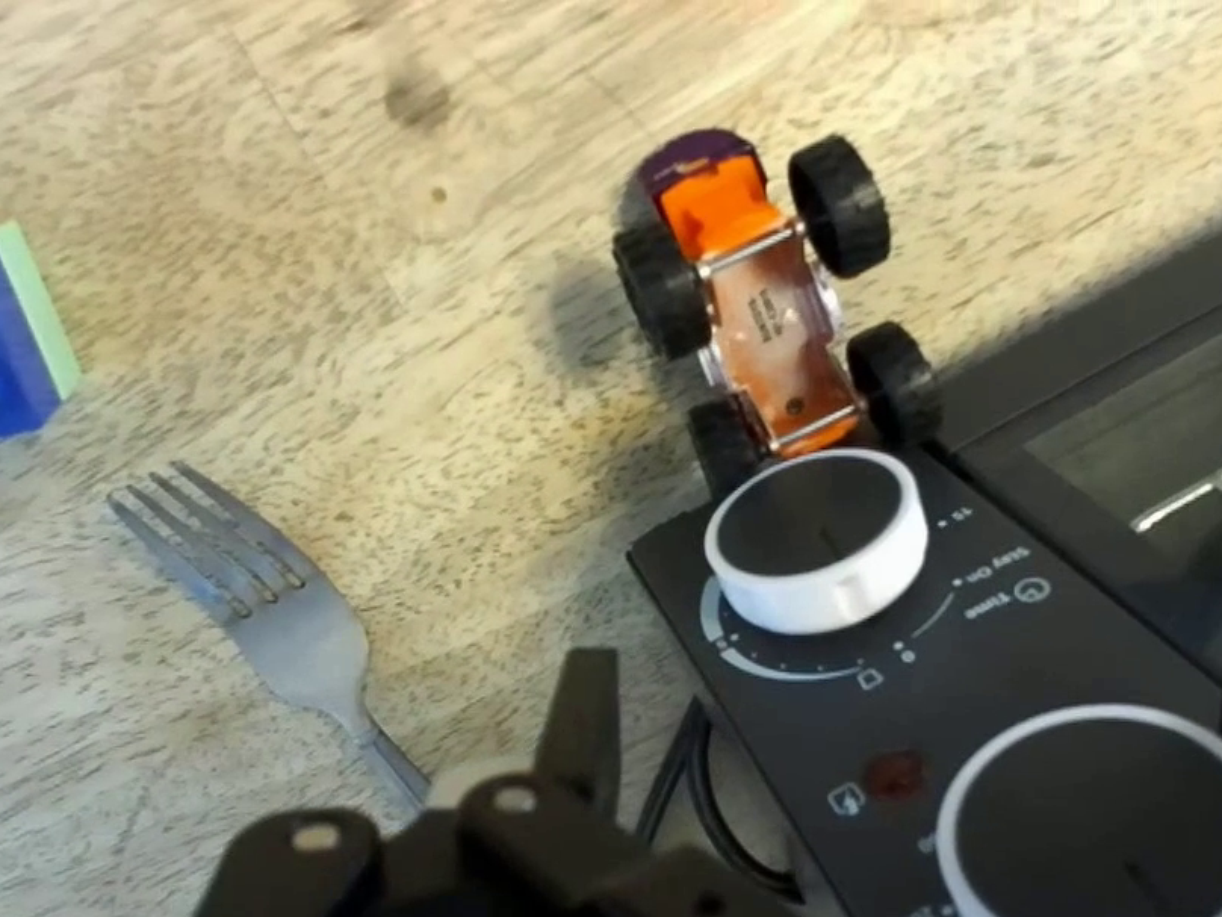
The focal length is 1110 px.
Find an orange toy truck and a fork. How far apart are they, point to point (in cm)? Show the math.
Orange toy truck: at (773, 304), depth ≈ 23.7 cm
Fork: at (282, 621), depth ≈ 25.8 cm
Offset in the image plane ≈ 13.3 cm
Depth offset = 25.8 − 23.7 = 2.1 cm
Distance = √(offset in the image plane² + depth offset²) = √(13.3² + 2.1²) = 13.5 cm
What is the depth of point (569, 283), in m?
0.253
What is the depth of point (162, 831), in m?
0.274
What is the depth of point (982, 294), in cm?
28.7
